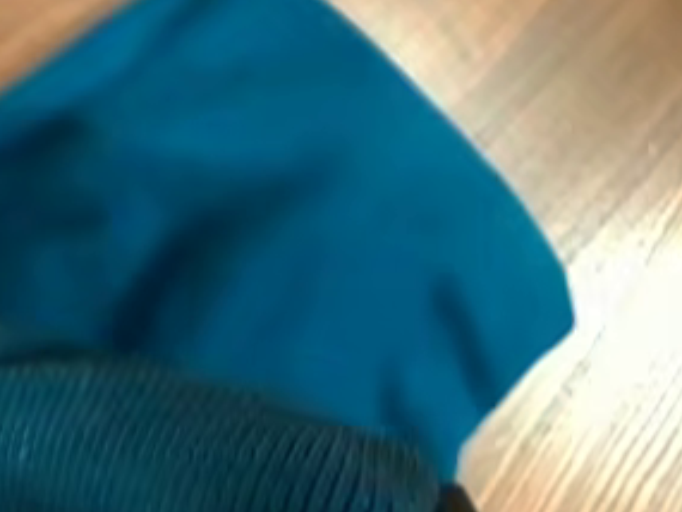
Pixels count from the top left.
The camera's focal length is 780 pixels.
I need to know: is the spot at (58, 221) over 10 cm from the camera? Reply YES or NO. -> YES
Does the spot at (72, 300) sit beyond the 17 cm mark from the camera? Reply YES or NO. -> YES
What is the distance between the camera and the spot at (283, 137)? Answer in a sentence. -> It's about 29.0 cm away.
